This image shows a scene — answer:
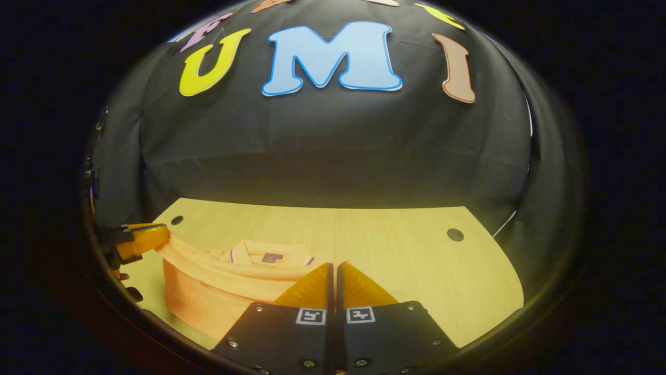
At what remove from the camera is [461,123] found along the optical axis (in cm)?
34.2

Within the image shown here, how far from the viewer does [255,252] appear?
292 mm

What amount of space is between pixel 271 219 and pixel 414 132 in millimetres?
449

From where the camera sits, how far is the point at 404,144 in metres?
0.386

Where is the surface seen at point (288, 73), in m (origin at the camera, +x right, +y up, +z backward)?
(-0.116, 0.345, -0.314)

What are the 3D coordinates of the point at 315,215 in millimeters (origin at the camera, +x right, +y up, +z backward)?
(-47, -70, -423)

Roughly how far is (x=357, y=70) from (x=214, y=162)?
19.65 inches

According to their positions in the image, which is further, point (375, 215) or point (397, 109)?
point (375, 215)

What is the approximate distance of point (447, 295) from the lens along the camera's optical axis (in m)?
0.194

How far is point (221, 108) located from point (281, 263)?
492mm

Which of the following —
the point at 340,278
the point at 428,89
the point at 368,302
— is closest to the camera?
the point at 368,302

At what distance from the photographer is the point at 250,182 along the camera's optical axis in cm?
44.2

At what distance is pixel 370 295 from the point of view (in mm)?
86

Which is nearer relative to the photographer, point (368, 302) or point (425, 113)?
point (368, 302)

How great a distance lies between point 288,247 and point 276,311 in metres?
0.280

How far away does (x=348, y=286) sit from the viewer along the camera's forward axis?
100mm

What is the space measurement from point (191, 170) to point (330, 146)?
1.597ft

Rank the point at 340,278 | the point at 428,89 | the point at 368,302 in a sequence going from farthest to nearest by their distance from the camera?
the point at 428,89
the point at 340,278
the point at 368,302

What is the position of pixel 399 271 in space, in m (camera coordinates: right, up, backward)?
(0.125, -0.170, -0.266)

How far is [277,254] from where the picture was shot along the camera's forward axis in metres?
0.304

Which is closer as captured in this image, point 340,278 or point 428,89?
point 340,278

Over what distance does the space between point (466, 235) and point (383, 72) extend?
519 mm

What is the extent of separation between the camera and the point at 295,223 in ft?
1.294
